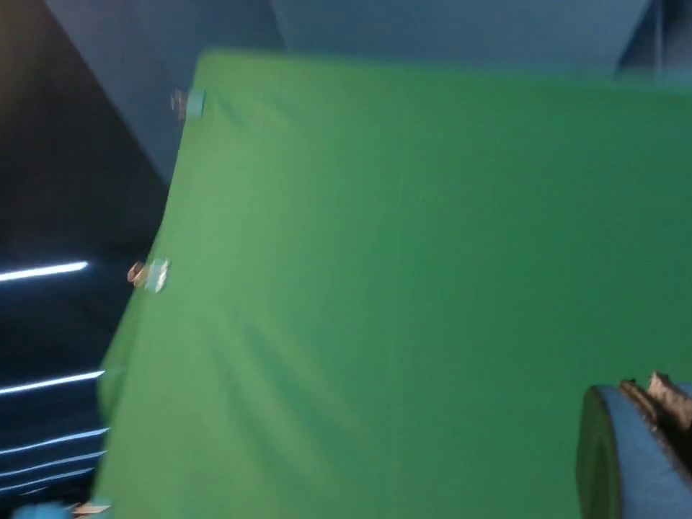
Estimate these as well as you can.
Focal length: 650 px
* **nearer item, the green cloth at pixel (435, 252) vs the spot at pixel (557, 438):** the spot at pixel (557, 438)
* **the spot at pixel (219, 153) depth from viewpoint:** 23.4 in
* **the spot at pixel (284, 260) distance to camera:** 20.7 in
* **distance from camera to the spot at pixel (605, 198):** 18.0 in
